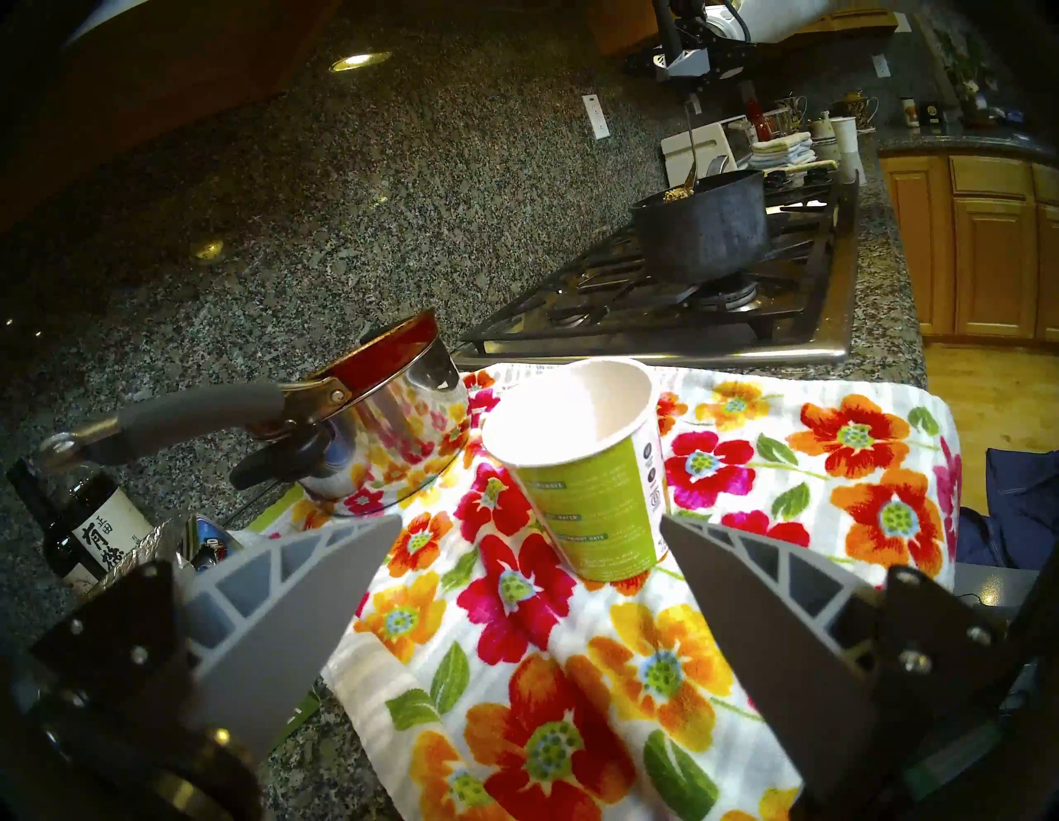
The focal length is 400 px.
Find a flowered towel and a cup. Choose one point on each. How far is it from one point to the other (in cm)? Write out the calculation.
Flowered towel: at (505, 685), depth ≈ 17.9 cm
Cup: at (575, 431), depth ≈ 22.7 cm
Difference in the image plane ≈ 12.4 cm
Depth difference = 22.7 − 17.9 = 4.8 cm
Distance = √(difference in the image plane² + depth difference²) = √(12.4² + 4.8²) = 13.3 cm
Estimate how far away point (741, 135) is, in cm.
112.1
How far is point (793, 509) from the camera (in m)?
0.197
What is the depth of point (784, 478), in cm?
21.6
